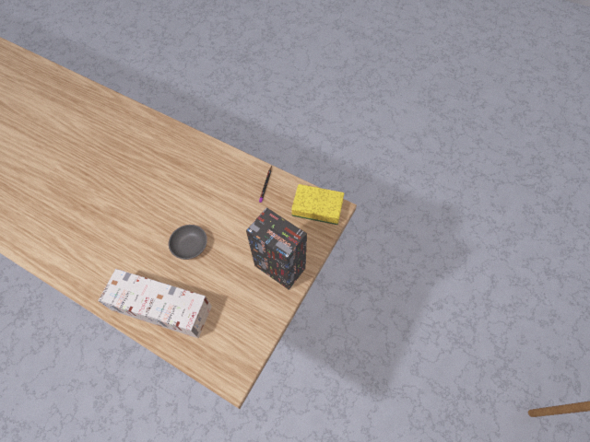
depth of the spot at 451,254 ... 192.7 cm.
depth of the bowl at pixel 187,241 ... 96.2 cm.
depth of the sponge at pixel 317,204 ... 97.2 cm.
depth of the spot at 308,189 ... 99.3 cm.
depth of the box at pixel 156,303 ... 82.5 cm.
